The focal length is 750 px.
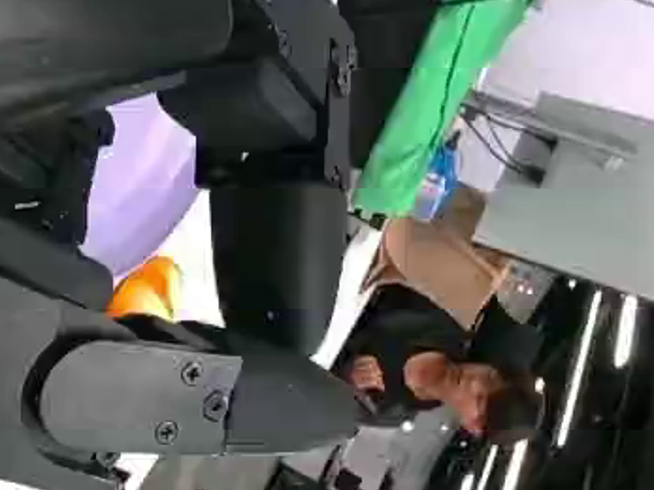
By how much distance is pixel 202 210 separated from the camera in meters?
0.580

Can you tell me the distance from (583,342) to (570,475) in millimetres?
922

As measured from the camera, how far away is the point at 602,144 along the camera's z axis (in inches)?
57.97

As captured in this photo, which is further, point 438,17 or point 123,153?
point 438,17

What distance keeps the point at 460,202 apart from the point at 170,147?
1062 millimetres

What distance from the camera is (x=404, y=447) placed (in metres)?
5.623

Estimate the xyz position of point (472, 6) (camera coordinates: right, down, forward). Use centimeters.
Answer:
(16.0, -26.7, 85.1)

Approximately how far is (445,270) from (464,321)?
9.4 cm

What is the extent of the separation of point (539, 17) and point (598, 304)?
12.501 feet

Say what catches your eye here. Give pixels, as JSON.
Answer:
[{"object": "person", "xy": [443, 385]}]

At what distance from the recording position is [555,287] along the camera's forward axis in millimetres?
5640

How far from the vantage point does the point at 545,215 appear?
1.372 metres

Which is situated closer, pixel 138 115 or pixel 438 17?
pixel 138 115

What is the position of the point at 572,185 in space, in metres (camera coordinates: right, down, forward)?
(0.447, -0.110, 1.426)

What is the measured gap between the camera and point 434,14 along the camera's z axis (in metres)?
0.841

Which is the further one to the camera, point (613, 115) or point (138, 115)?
point (613, 115)

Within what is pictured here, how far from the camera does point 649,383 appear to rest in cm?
461.9

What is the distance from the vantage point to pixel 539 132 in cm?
151.0
